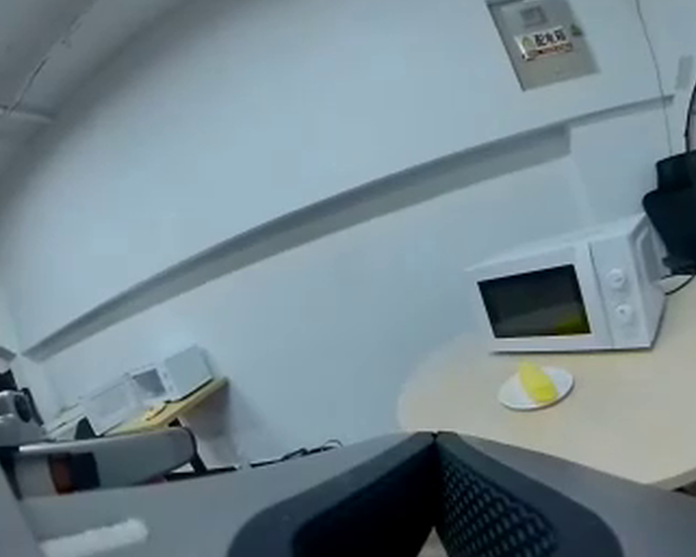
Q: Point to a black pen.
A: Not in this picture
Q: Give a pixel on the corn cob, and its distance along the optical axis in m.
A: 543,382, 0.52 metres
